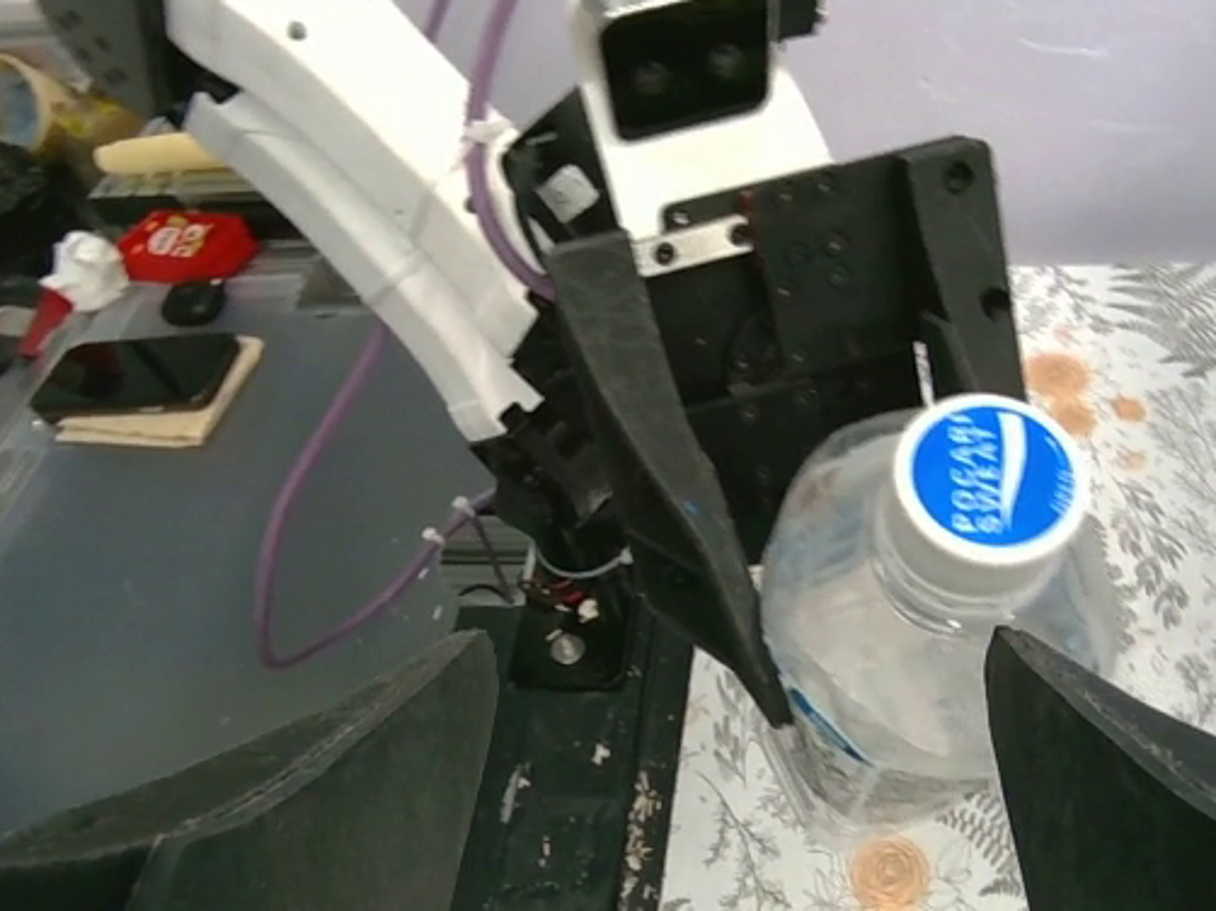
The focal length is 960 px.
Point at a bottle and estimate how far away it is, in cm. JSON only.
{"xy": [928, 531], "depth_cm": 13.7}
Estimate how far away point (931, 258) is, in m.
0.230
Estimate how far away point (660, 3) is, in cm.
20.3
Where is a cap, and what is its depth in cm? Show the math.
Location: (987, 500)
Opposite edges: (951, 599), (1018, 399)
Size in pixels = sqrt((1018 - 951)^2 + (599 - 399)^2) = 211 px
Physical size ≈ 3.2 cm
Depth = focal length * physical size / size in pixels = 960 * 3.2 / 211 = 14.6 cm
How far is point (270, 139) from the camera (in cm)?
40.4
